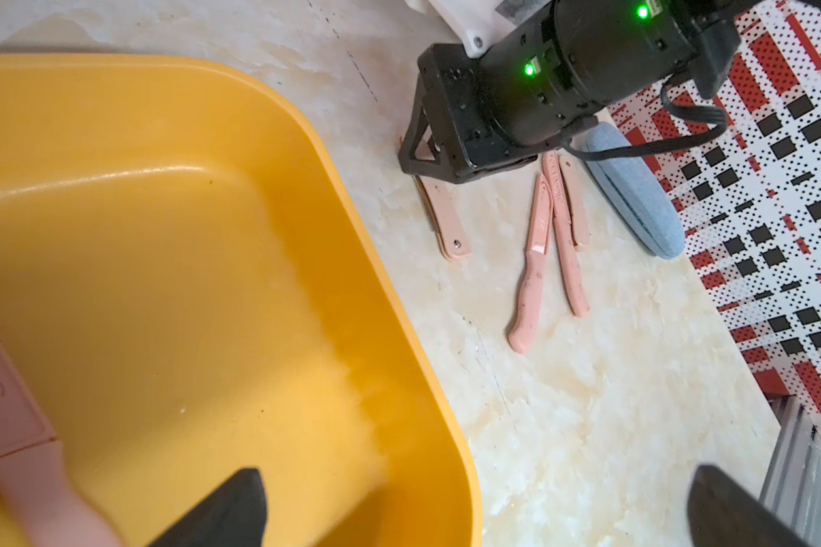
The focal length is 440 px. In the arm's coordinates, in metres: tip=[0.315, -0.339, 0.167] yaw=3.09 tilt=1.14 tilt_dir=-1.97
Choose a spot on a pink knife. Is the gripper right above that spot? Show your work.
Pink knife: at (522, 333)
Spot straight below the gripper: (277, 513)
Gap right in the image ≈ 0.148 m
Gap up in the image ≈ 0.109 m
Image right, in the arm's axes = (cos(yaw), sin(yaw)) = (cos(3.09), sin(3.09)) = (-0.999, 0.052)
Image up, in the arm's axes = (-sin(yaw), cos(yaw)) = (-0.052, -0.999)
Move = gap right × image right + gap up × image up = 0.148 × (-0.999, 0.052) + 0.109 × (-0.052, -0.999) = (-0.154, -0.101) m
New position = tip + move = (0.315, -0.339) + (-0.154, -0.101) = (0.161, -0.440) m
Length of the move = √((-0.154)² + (-0.101)²) = 0.184 m
Lined up (within 0.02 m)? 0.184 ≥ 0.02, so no
